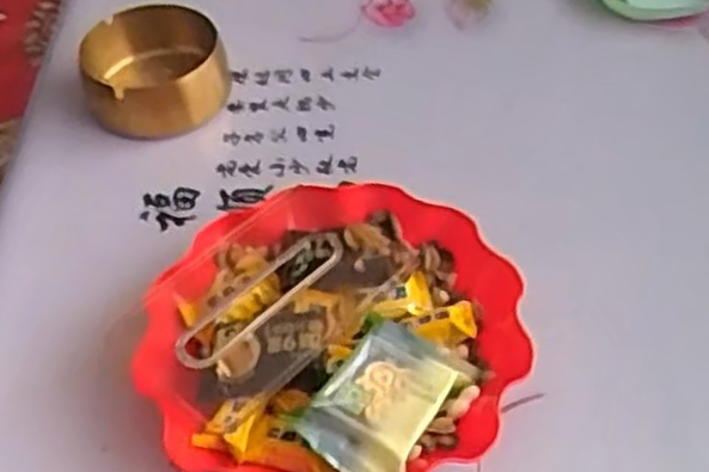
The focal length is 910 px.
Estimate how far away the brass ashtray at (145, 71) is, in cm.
75.3
